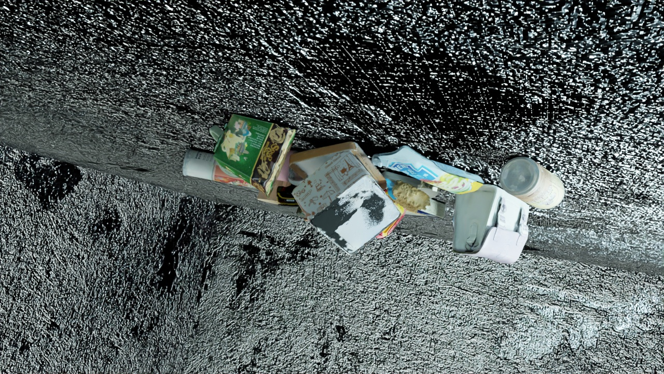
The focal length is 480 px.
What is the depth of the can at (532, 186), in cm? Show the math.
Opposite edges: (503, 165), (561, 201)
True size across the line of sight ~ 10.4 cm
Apparent size = sqrt((561 - 503)**2 + (201 - 165)**2) = 68 px
Depth = focal length * true size / apparent size = 480 * 10.4 / 68 = 73.4 cm
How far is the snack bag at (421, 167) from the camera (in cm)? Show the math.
Opposite edges: (377, 154), (477, 189)
True size across the line of sight ~ 18.5 cm
Apparent size = sqrt((477 - 377)**2 + (189 - 154)**2) = 106 px
Depth = focal length * true size / apparent size = 480 * 18.5 / 106 = 83.8 cm
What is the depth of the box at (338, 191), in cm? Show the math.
Opposite edges: (298, 152), (367, 243)
True size across the line of sight ~ 20.8 cm
Apparent size = sqrt((367 - 298)**2 + (243 - 152)**2) = 114 px
Depth = focal length * true size / apparent size = 480 * 20.8 / 114 = 87.6 cm
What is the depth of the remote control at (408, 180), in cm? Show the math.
Opposite edges: (383, 171), (437, 194)
True size across the line of sight ~ 12.8 cm
Apparent size = sqrt((437 - 383)**2 + (194 - 171)**2) = 59 px
Depth = focal length * true size / apparent size = 480 * 12.8 / 59 = 104.1 cm
